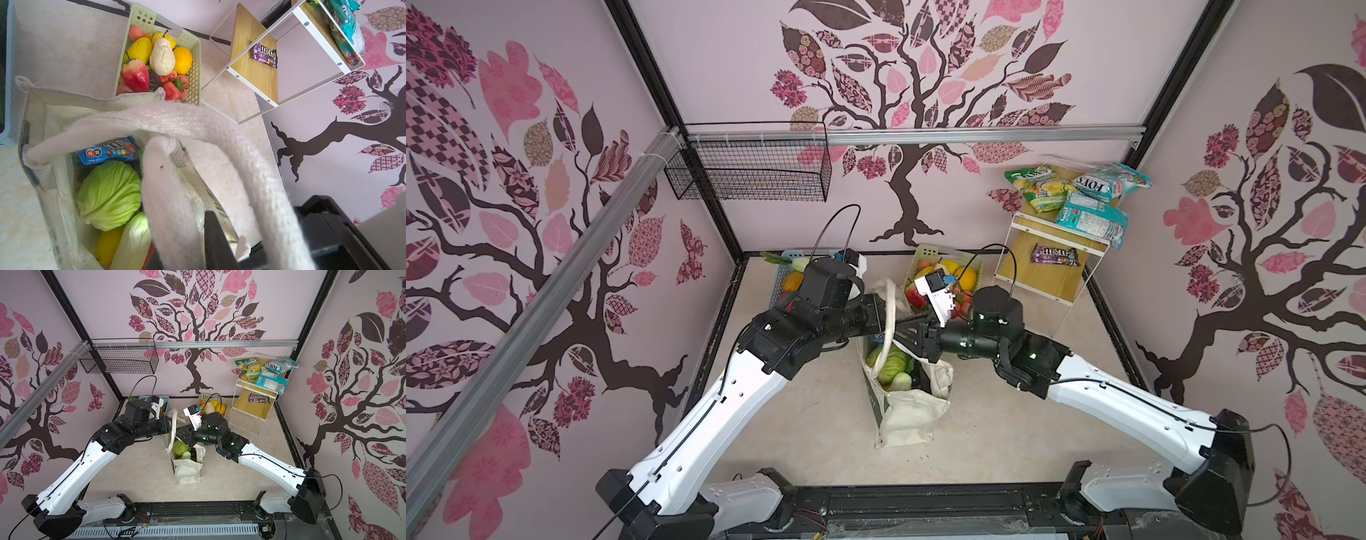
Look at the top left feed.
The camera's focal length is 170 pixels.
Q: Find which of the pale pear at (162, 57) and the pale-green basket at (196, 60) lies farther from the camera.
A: The pale-green basket
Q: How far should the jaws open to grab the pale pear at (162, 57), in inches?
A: Roughly 2.3 inches
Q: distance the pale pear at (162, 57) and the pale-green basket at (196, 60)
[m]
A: Roughly 0.129 metres
